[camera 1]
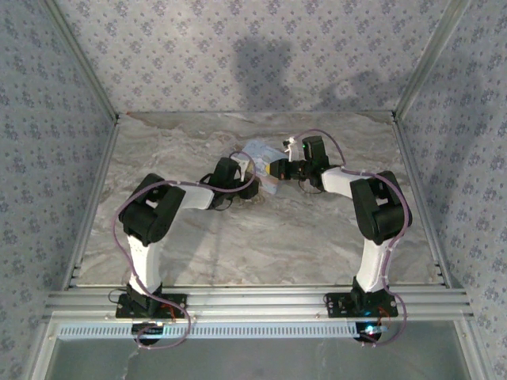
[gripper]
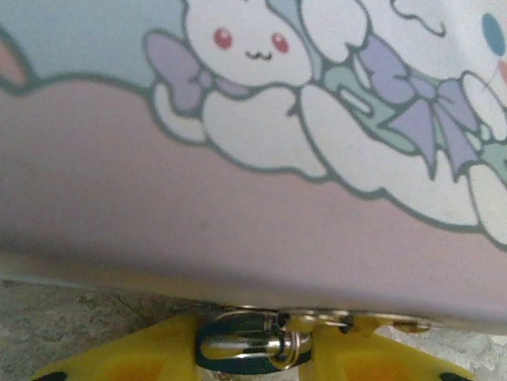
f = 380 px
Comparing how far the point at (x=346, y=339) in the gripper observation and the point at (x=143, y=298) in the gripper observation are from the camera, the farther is the point at (x=143, y=298) in the gripper observation.
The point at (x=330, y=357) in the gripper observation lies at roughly 0.068 m from the camera.
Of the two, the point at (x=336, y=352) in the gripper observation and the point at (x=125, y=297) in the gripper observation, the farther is the point at (x=125, y=297) in the gripper observation.
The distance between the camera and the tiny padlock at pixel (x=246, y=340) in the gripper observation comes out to 0.074 m.
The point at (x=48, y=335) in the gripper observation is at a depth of 0.084 m.
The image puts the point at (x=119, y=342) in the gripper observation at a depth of 0.074 m.
